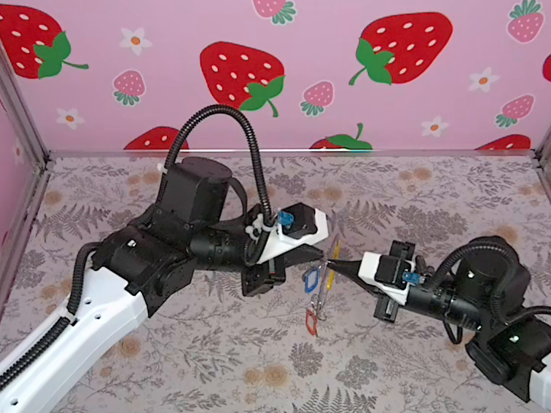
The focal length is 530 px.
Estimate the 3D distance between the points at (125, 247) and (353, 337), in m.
0.55
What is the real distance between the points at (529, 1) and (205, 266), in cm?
81.8
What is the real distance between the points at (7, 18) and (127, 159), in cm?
37.7
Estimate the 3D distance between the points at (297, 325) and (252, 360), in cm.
10.6
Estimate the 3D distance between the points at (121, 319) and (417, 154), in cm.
92.0
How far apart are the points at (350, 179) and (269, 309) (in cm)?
37.4
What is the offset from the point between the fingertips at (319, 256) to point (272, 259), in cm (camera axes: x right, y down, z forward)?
-6.1, -0.3, -7.5
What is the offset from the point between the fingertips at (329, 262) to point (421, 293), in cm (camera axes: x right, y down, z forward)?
10.4, 3.1, -6.1
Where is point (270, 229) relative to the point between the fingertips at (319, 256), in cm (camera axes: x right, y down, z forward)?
-6.4, -4.0, -12.4
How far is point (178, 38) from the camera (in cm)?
105.8
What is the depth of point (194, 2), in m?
0.98
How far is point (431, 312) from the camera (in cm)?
64.5
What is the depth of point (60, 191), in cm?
117.7
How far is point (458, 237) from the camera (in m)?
1.09
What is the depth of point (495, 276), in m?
0.56
